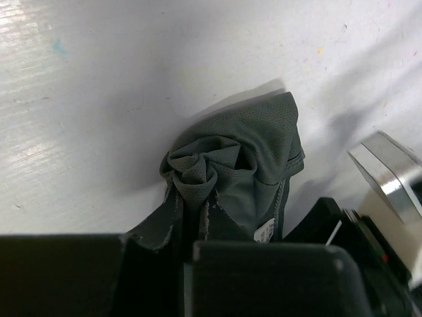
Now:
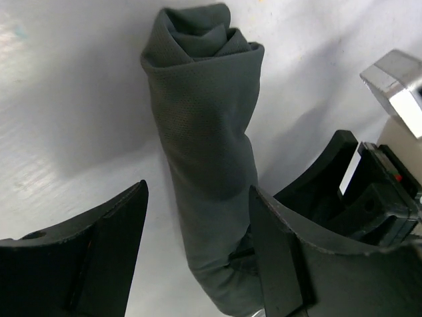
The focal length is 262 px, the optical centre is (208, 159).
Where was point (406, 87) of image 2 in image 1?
moved
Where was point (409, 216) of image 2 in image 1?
moved
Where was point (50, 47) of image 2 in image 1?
[89, 67]
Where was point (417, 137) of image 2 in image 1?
moved
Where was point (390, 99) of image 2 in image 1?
moved
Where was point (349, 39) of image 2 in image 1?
[394, 104]
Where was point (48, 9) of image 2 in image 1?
[97, 27]
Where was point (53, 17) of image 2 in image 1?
[100, 36]
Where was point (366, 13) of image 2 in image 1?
[417, 81]
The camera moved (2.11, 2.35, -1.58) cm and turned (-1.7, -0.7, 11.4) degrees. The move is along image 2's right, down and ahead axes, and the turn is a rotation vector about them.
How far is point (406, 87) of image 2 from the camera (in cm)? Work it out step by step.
Match in image 1: it moved, so can't triangulate
Depth ≈ 12.8 cm
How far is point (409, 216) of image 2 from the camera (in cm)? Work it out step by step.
Match in image 1: it moved, so can't triangulate
Depth ≈ 13.1 cm
